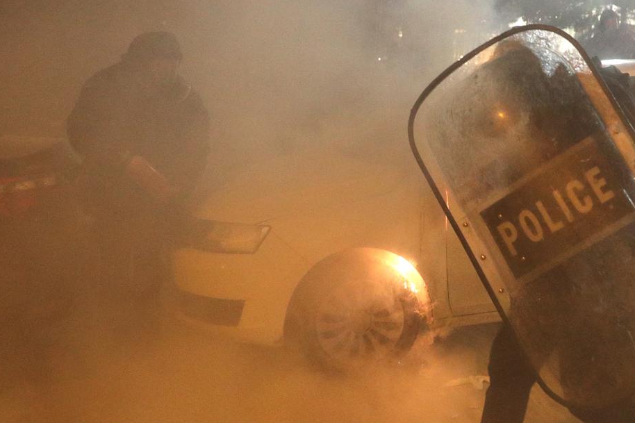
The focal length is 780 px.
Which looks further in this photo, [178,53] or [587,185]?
[178,53]

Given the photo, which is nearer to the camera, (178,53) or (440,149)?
(440,149)

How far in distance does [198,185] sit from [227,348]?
90 centimetres

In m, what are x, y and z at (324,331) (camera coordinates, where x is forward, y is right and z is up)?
(3.55, 0.04, -0.55)

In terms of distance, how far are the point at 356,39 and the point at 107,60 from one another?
2.58m

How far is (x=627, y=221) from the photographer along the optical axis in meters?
2.12

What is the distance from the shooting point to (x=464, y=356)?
412 centimetres

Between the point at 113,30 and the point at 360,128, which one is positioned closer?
the point at 360,128

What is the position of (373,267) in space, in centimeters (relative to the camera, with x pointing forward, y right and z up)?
(359, 26, -26)

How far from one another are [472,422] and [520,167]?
1.65 meters

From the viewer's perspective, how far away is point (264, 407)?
3.61 meters

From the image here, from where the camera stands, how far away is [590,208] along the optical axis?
2115 millimetres

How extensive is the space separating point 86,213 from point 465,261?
6.21ft

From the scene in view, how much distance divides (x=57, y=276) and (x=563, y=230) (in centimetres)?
264

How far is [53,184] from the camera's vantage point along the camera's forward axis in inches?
154

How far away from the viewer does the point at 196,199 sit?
13.5ft

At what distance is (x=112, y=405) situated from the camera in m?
3.70

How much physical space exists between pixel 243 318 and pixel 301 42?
4.67 meters

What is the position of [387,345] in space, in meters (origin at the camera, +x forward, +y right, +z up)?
(3.61, 0.33, -0.62)

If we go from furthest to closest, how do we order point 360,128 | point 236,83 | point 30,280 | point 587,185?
point 236,83 → point 360,128 → point 30,280 → point 587,185

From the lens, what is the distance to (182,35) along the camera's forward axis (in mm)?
8671

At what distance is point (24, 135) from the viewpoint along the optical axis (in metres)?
5.28

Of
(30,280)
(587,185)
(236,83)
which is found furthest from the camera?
(236,83)
